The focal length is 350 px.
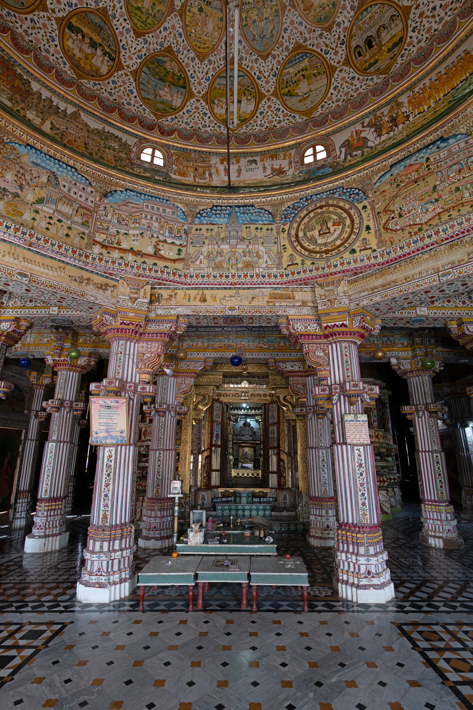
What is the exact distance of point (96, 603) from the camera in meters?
6.34

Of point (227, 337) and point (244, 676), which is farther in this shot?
point (227, 337)

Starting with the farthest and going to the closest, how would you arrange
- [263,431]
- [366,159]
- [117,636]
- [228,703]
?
[263,431], [366,159], [117,636], [228,703]

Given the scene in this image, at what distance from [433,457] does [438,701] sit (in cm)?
762

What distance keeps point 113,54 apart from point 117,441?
7788 millimetres

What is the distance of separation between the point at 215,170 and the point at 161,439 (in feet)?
24.8

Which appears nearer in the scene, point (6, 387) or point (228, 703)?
point (228, 703)

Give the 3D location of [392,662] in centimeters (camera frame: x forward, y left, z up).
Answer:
(460, -205, -403)

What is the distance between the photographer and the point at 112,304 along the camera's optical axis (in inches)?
291

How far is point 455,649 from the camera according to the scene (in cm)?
489

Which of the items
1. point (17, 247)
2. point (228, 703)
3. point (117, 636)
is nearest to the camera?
point (228, 703)

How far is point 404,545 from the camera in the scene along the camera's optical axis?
10289mm

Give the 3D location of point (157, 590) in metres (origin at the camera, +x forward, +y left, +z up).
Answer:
(6.98, 1.57, -4.67)

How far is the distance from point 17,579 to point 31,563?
3.73ft

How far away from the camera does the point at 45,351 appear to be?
11219 millimetres

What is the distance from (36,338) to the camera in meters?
11.3

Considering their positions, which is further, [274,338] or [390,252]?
[274,338]

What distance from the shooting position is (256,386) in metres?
14.7

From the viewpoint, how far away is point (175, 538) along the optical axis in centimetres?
724

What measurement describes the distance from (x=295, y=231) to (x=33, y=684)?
860 cm

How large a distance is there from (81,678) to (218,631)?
6.47ft

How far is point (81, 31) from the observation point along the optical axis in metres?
6.72

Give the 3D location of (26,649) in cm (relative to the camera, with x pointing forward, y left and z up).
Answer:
(491, 293, -411)
